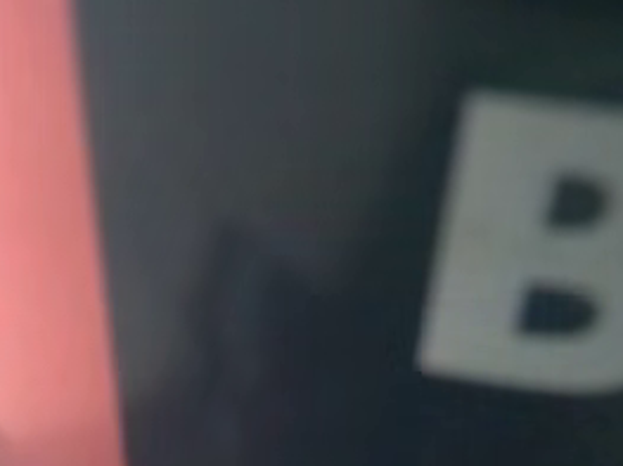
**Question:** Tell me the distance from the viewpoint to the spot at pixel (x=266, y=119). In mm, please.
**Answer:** That's 40 mm.

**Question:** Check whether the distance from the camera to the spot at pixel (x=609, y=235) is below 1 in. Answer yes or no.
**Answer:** No

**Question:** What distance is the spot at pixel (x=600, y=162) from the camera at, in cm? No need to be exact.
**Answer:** 4 cm or so.

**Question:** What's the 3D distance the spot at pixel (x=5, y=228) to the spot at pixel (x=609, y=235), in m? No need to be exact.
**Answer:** 0.03 m

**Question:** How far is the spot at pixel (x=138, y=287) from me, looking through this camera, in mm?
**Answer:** That's 47 mm.

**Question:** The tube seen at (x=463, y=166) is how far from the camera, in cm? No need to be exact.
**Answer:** About 4 cm from the camera.

